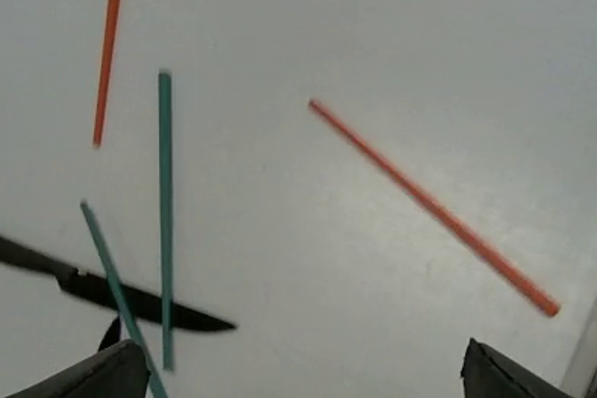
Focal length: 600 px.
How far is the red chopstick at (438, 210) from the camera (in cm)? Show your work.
True span ≈ 19.2 cm
Edges: (311, 100), (557, 313)
Span in pixels = √((557 - 311)² + (313 - 100)²) = 325 px
Distance = focal length × true span / span in pixels = 600 × 19.2 / 325 = 35.4 cm
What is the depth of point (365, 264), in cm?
34.9
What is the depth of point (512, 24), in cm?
34.8
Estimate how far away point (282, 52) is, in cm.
37.3
